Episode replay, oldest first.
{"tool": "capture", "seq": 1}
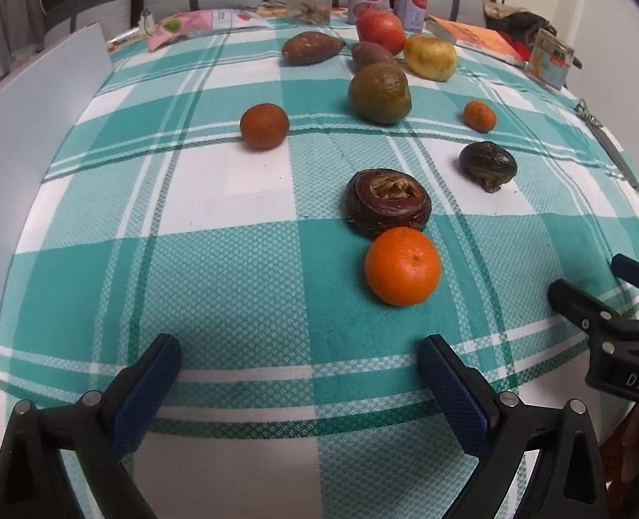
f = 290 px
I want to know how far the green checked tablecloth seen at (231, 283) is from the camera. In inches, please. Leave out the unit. 4.9
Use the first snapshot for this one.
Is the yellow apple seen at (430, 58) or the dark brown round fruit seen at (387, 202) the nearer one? dark brown round fruit
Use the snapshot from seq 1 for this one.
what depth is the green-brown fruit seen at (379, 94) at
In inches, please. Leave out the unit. 6.8
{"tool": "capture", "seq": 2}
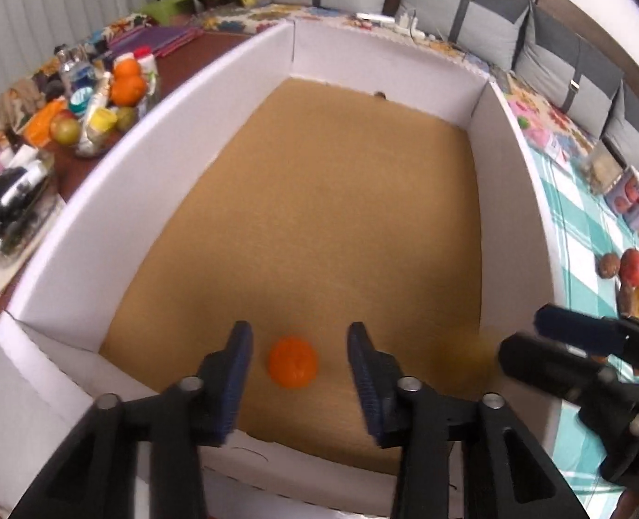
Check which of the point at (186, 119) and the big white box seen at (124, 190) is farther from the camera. point at (186, 119)
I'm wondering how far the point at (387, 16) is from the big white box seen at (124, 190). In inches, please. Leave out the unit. 50.6
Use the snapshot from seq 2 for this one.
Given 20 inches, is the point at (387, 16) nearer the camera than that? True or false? False.
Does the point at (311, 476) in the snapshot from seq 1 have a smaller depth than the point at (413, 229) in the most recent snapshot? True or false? True.
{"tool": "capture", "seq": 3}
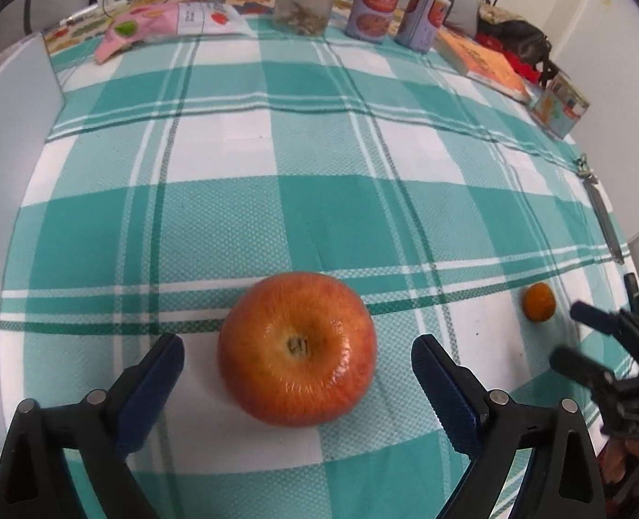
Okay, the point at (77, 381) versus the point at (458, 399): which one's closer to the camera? point at (458, 399)
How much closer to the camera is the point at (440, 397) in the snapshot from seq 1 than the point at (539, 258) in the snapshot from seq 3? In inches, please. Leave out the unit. 5.2
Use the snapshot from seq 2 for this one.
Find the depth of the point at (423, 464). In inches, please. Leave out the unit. 1.9
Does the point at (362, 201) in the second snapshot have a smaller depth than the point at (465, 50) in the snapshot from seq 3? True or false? True.
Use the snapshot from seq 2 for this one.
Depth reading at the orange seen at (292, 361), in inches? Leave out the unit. 6.8
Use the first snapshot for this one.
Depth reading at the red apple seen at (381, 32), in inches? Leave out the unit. 9.8
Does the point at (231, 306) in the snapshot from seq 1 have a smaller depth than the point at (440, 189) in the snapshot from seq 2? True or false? True.
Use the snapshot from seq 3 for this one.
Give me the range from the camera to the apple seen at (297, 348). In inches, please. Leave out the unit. 3.7
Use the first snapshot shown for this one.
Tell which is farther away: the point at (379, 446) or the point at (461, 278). point at (461, 278)
